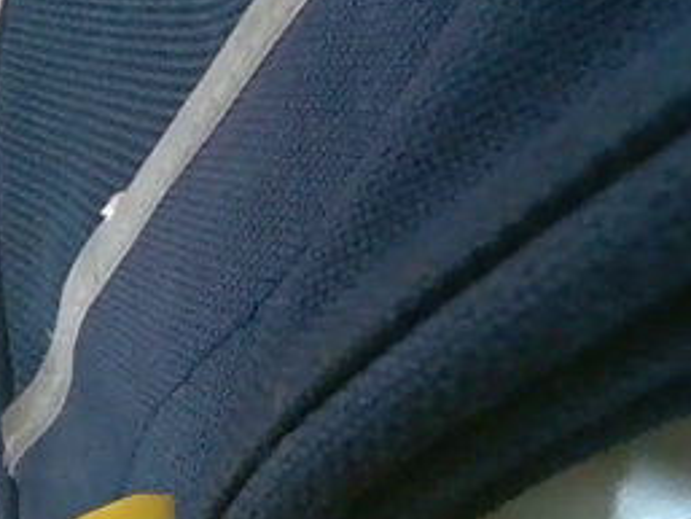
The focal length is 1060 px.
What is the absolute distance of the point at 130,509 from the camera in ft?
0.292

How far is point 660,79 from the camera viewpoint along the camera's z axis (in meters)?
0.054

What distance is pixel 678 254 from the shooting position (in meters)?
0.053

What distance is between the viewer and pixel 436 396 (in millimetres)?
60

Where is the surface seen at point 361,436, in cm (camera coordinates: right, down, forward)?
(0.1, 1.0, 6.1)

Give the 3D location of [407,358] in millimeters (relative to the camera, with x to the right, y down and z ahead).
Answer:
(3, 5, 61)

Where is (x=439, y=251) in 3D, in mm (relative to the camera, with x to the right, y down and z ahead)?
(5, -1, 61)

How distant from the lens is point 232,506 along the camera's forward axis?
0.220 feet

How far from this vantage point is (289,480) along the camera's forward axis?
6.4 cm

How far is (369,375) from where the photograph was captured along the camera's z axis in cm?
6.2

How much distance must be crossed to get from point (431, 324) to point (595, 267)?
0.010 m

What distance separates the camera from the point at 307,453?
0.207 ft

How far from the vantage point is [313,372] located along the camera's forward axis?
0.065 m
